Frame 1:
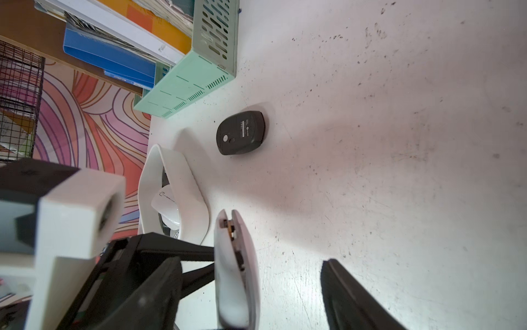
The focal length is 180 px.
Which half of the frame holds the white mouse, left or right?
left

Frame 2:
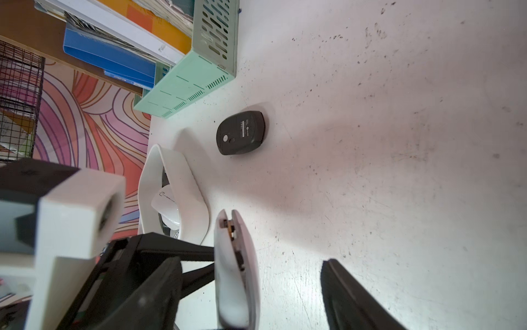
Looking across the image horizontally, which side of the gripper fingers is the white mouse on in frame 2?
left

